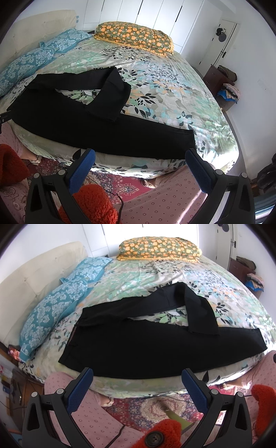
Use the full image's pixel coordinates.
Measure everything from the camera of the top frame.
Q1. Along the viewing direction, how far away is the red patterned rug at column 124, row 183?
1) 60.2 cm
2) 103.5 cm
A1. 1

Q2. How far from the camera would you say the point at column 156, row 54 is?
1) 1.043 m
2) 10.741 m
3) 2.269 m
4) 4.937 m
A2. 1

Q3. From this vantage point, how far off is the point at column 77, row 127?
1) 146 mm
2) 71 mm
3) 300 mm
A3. 3

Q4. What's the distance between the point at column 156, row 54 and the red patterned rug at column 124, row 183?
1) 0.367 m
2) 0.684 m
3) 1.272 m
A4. 3

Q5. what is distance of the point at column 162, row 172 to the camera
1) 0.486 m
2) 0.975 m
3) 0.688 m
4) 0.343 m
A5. 4

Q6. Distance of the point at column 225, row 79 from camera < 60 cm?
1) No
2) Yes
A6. 1

